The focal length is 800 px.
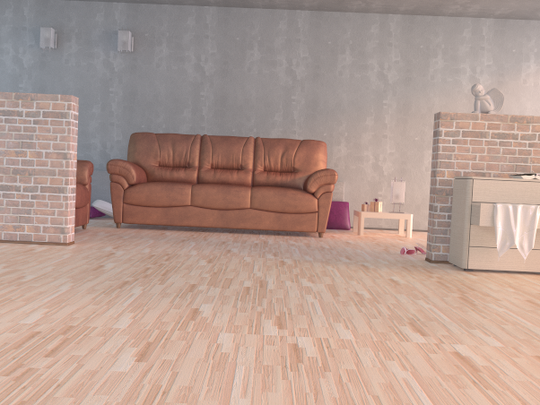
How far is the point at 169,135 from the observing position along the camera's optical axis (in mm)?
8288

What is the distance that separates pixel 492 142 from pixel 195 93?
4.43 m

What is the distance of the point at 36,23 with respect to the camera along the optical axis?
9.16 meters

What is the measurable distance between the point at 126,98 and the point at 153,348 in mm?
7050

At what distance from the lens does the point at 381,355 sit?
2519mm

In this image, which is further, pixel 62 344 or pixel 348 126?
pixel 348 126

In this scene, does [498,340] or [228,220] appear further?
[228,220]

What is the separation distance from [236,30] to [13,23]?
101 inches

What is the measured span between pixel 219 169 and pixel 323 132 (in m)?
1.62

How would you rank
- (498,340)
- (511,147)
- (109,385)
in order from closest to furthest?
(109,385) → (498,340) → (511,147)

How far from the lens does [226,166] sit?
8.17 meters

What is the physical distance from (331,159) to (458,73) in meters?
1.76

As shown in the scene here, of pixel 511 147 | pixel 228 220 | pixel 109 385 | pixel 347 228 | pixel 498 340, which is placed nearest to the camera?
pixel 109 385

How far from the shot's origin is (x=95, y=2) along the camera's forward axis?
9153 millimetres

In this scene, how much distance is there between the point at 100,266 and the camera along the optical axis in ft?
14.7

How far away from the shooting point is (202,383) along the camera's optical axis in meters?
2.07

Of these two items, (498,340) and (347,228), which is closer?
(498,340)

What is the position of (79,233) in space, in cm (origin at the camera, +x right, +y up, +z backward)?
(-161, -26, -670)

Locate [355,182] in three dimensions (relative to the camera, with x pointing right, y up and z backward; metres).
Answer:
(0.99, 0.23, -9.22)

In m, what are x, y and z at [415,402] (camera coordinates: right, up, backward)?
(0.37, -0.50, -1.99)

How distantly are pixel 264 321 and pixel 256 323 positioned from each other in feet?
0.23

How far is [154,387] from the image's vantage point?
2007 mm

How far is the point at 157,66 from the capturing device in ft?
30.1
